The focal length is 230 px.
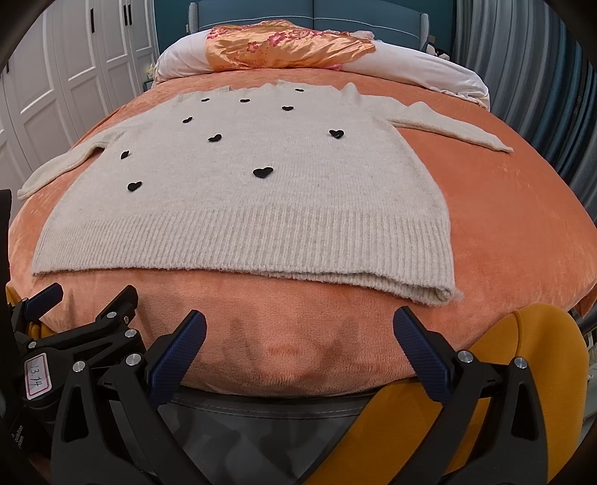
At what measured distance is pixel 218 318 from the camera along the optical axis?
0.408 ft

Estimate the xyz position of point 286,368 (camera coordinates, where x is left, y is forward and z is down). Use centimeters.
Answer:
(0.7, 11.3, 6.9)

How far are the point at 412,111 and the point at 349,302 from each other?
1.415 feet

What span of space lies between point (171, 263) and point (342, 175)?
0.159 metres

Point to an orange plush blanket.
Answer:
(504,224)

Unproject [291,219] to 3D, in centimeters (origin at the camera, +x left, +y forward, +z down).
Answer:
(0.5, 16.3, -1.7)

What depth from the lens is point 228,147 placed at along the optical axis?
23.6cm

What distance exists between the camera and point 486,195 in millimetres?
212

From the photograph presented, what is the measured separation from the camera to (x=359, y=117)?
0.302 meters

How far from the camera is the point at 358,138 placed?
253 mm

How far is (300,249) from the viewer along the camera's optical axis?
148 mm

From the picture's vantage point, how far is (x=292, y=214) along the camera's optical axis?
0.548 ft

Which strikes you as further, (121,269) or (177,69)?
(177,69)

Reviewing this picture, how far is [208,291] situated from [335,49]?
101.1cm

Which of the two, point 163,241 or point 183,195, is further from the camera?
point 183,195

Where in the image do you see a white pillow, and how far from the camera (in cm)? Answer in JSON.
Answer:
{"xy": [429, 71], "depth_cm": 69.6}

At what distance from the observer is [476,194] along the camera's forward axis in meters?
0.210

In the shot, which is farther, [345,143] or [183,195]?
[345,143]

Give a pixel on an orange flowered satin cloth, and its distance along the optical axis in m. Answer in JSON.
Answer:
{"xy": [280, 49], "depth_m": 0.714}

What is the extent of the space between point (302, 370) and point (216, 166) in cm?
19.4
